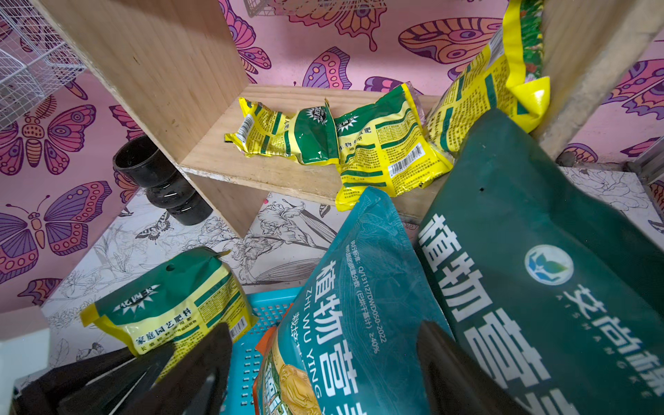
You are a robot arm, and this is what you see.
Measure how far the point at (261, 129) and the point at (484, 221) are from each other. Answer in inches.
9.7
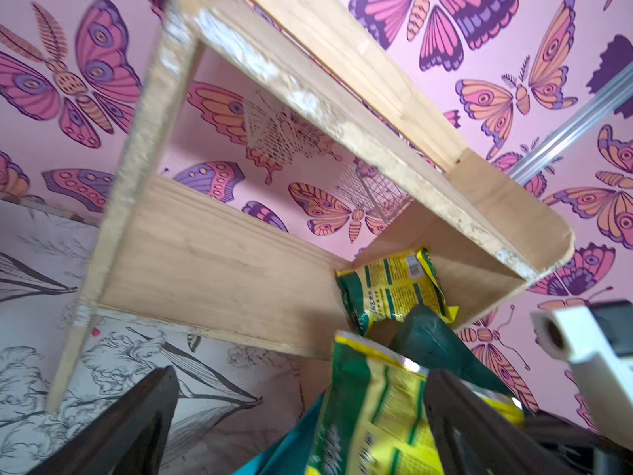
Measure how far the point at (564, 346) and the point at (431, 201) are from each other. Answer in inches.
4.7
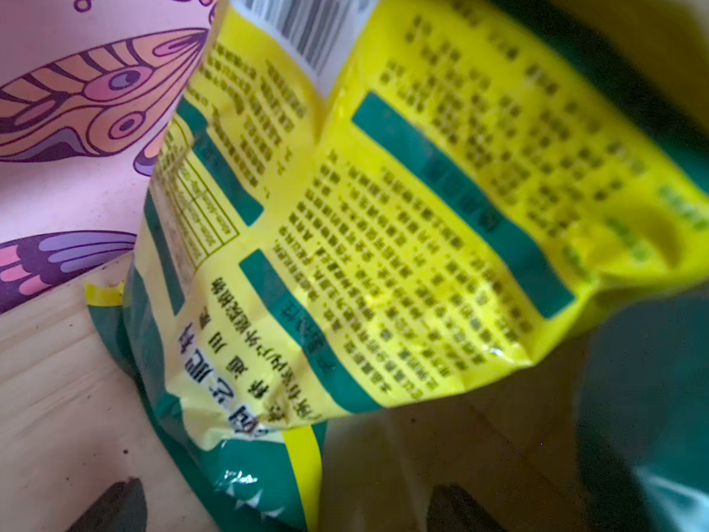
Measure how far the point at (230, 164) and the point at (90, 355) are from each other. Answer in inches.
3.7
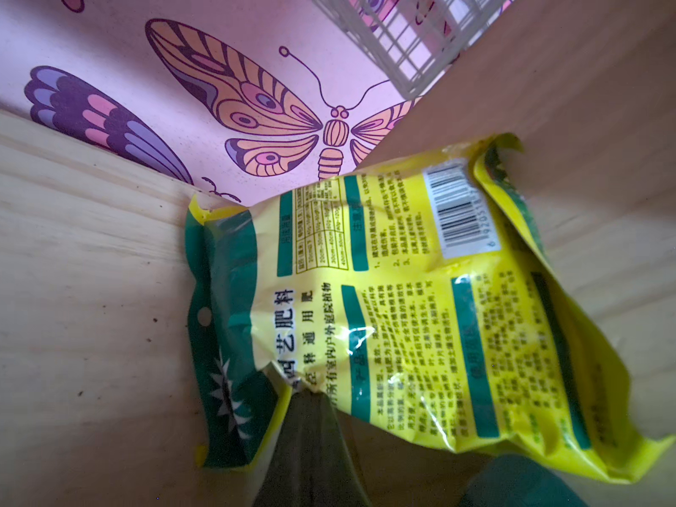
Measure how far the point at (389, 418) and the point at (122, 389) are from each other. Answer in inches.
3.3
